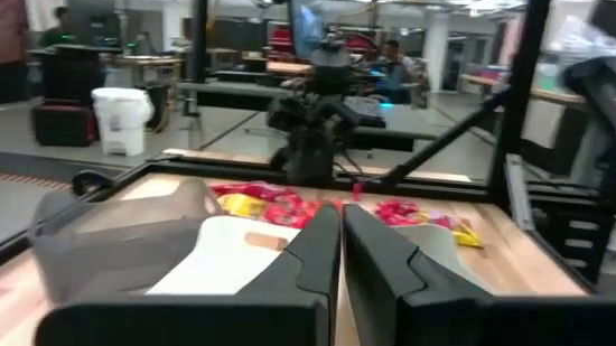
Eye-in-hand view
fingertip distance (the translucent grey bin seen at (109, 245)) = 13.8 inches
